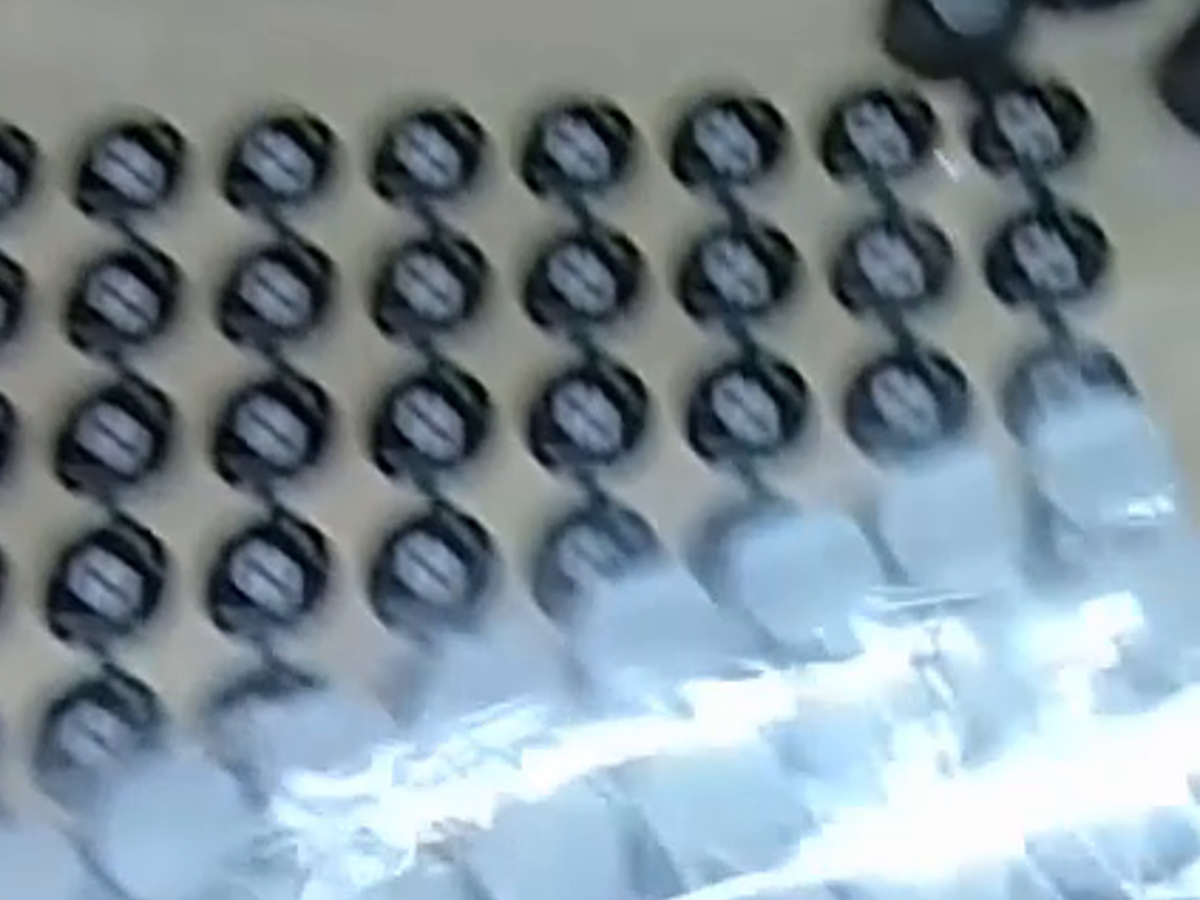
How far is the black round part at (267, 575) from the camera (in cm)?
29.3
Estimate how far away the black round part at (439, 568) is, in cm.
29.2
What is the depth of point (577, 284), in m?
0.307
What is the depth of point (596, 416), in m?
0.299
